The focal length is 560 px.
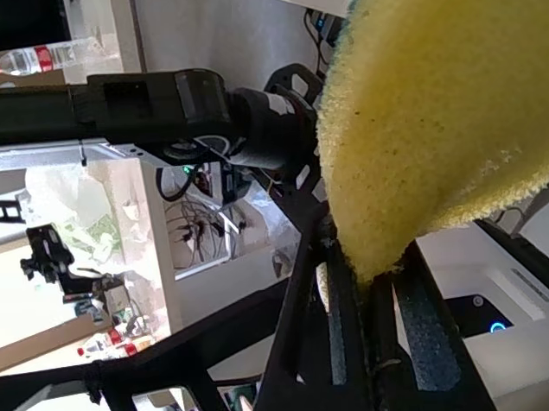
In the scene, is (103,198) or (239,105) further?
(103,198)

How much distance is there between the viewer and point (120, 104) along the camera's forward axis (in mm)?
527

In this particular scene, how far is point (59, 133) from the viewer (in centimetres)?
50.8

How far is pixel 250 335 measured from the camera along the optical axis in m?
0.316

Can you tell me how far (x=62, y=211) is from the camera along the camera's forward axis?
1694 millimetres

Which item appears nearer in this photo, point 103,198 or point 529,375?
point 529,375

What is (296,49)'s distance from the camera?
2.118 m

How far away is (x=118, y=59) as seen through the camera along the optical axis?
1223 mm

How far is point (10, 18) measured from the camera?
128.7 cm

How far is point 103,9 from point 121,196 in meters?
0.517

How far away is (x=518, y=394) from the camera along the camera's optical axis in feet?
1.014

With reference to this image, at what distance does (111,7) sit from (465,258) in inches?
38.59

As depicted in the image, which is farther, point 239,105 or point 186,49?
point 186,49

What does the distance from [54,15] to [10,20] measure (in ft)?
0.312

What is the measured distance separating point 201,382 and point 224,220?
280.5 centimetres

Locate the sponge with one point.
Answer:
(489, 76)

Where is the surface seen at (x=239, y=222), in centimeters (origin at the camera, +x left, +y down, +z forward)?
(18.9, 9.5, 305.6)

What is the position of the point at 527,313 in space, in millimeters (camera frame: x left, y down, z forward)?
(-199, 85, 422)
